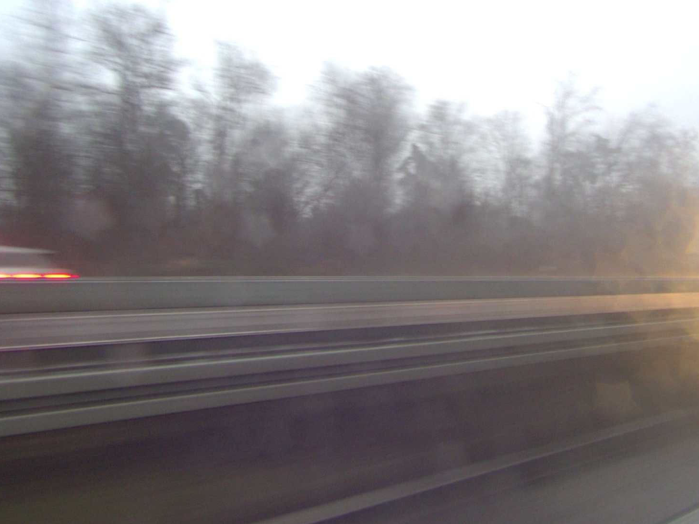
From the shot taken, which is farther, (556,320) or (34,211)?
(34,211)

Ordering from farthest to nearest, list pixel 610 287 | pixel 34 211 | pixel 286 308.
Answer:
pixel 34 211
pixel 610 287
pixel 286 308

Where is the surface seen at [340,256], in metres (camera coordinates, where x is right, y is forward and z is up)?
(-0.62, 32.30, 0.36)

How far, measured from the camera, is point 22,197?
28.6 ft

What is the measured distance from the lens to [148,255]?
311 centimetres

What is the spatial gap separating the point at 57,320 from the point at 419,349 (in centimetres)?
264

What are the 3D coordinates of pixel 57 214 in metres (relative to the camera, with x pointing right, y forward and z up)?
(-5.48, 8.94, 0.86)

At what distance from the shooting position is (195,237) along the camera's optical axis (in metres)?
32.2

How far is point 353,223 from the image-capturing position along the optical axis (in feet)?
106

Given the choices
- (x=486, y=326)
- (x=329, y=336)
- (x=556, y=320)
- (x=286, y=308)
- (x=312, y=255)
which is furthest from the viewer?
(x=312, y=255)

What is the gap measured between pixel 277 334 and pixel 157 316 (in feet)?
3.87

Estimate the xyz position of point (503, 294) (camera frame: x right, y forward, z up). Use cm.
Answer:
(157, 481, -32)

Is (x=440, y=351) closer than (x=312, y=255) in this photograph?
Yes

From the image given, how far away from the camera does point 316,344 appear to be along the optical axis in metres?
3.79

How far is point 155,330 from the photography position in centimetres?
340

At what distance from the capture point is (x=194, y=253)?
32.7 meters

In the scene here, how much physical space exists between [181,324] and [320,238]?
97.3ft

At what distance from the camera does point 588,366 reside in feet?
17.1

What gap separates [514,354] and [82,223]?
818cm

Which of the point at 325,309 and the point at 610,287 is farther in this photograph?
the point at 610,287

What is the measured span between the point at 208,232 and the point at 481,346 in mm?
26872

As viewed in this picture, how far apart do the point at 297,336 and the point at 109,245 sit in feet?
21.2

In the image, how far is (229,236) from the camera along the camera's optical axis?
30314 millimetres
